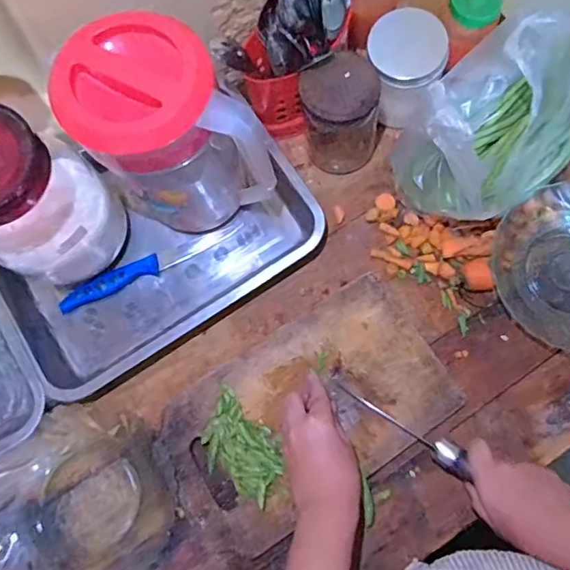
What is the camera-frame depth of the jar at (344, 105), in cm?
59.7
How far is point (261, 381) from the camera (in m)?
0.544
